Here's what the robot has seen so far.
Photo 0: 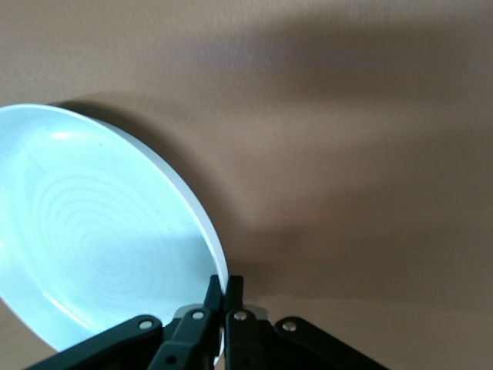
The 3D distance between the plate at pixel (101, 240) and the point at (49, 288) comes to 2.7 inches.
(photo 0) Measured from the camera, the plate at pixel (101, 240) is 7.0 inches away.
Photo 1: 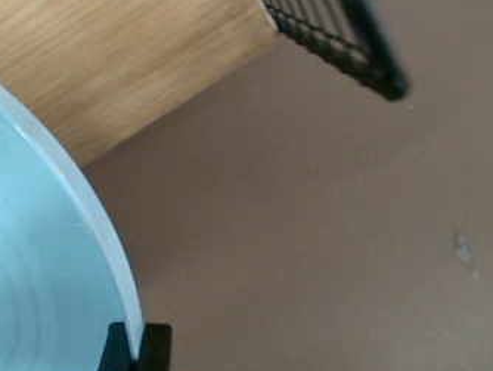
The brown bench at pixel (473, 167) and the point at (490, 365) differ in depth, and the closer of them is the brown bench at pixel (473, 167).
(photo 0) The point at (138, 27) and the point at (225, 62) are 1.6 inches apart.
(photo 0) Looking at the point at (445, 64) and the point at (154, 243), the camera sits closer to the point at (445, 64).
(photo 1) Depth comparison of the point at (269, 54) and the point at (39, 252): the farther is the point at (269, 54).
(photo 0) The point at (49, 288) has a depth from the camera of 8.1 inches.
